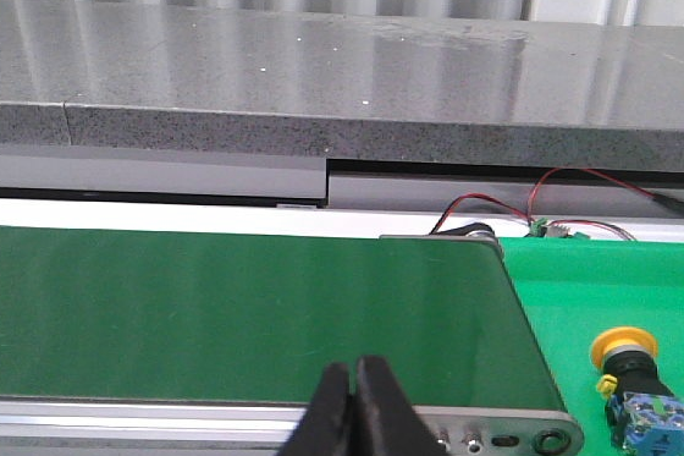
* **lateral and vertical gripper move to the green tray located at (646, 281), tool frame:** Right 21 centimetres / down 11 centimetres.
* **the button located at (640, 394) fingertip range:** 24 centimetres.
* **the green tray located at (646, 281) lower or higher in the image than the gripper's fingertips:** Higher.
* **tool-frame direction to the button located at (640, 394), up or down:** Down.
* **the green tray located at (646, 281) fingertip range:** 38 centimetres.
